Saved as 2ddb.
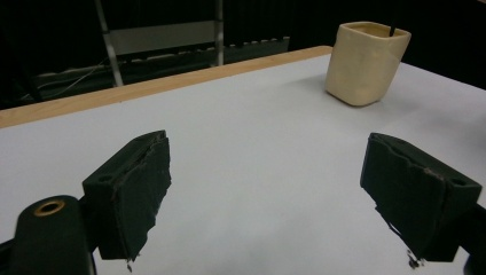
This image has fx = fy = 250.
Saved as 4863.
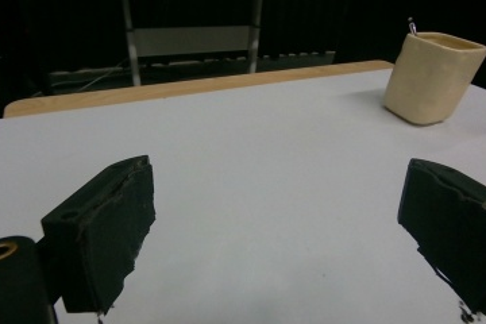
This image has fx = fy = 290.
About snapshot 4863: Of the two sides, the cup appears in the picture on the right.
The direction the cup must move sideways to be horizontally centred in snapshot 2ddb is left.
